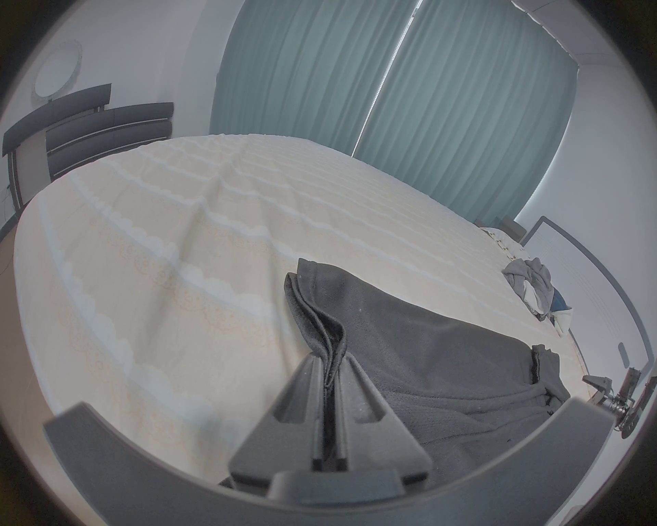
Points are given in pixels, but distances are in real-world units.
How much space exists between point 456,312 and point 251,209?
0.301m

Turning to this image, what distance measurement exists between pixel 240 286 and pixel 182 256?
0.059m

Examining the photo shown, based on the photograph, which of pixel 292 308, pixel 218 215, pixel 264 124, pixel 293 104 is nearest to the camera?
pixel 292 308

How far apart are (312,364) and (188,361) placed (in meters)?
0.075

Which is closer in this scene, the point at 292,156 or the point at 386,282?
the point at 386,282

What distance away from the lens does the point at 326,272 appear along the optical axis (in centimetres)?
15.4

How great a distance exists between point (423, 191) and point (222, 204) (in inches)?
64.82

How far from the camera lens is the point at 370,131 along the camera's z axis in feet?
4.041

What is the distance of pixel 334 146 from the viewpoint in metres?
1.373

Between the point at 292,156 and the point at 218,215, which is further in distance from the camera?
the point at 292,156

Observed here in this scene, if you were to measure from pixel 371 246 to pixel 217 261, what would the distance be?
191mm

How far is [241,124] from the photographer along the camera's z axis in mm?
1394

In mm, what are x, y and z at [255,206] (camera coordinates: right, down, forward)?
(-94, -72, 213)

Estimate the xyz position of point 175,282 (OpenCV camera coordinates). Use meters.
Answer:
(-0.114, 0.014, 0.107)

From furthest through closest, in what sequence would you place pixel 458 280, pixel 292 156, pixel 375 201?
1. pixel 292 156
2. pixel 375 201
3. pixel 458 280

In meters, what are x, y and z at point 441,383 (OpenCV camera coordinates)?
(0.094, 0.099, 0.114)

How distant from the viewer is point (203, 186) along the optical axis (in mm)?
206

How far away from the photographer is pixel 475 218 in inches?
54.14

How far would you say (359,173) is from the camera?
67.4cm

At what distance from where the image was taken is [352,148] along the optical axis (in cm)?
134.7

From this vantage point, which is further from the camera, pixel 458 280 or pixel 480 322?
pixel 458 280

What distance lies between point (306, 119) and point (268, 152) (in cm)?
124.5

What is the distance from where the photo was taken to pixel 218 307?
110 mm
